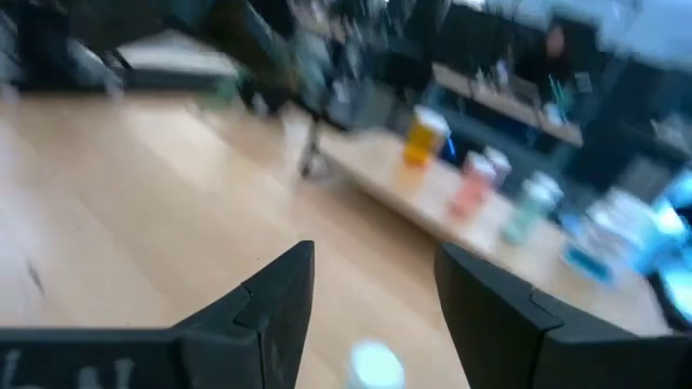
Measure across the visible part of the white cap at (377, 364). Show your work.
True span ≈ 2.4 cm
Edge pixels: (350, 364), (401, 364)
Apparent span = 401 − 350 = 51 px
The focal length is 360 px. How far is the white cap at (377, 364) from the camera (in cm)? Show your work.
Depth = focal length × true span ÷ apparent span = 360 × 2.4 ÷ 51 = 16.9 cm
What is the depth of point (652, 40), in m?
2.983
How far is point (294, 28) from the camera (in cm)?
26.7
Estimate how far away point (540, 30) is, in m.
2.941
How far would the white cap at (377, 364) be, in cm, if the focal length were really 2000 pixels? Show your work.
Depth = focal length × true span ÷ apparent span = 2000 × 2.4 ÷ 51 = 94.1 cm
